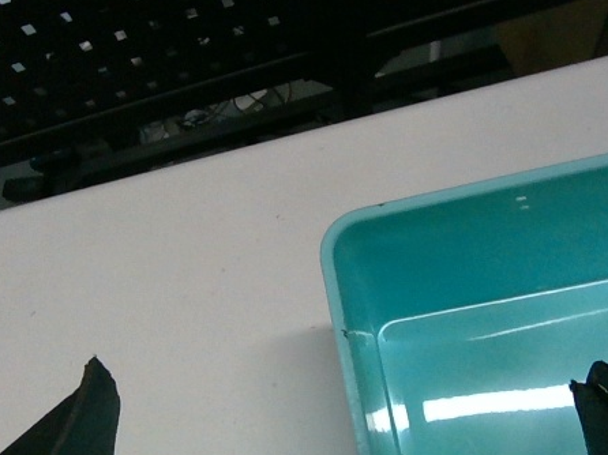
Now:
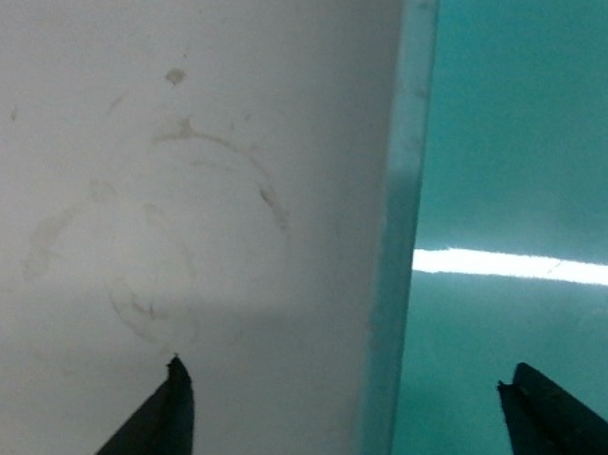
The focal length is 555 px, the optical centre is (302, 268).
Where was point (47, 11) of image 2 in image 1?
[136, 452]
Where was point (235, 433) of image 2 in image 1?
out of view
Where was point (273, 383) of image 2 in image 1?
out of view
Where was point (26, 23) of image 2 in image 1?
out of view
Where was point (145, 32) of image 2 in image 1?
[202, 448]
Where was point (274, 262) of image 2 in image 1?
out of view
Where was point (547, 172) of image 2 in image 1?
out of view
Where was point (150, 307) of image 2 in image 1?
out of view
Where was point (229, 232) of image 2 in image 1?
out of view
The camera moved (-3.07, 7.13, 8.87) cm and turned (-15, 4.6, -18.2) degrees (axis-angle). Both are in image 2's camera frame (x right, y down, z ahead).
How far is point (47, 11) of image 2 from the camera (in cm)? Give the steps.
Same point in image 1: (136, 452)
Lens distortion: small
Corrected for the turn = (136, 452) rotated by (15, -4.6, 18.2) degrees = (67, 239)
Shift in y = 239 - 11 = 228 px
Pixels from centre = 239 - 268 = -29 px
Depth = (focal length * move down - pixels from centre * move ahead) / shift = (555 * 7.13 - (-29) * 8.87) / 228 = (3957.15 - (-257.23)) / 228 = 4214.38 / 228 = 18.5 cm
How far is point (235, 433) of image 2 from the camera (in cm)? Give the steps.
Same point in image 1: out of view, so can't triangulate
Estimated depth ~ 16.0 cm
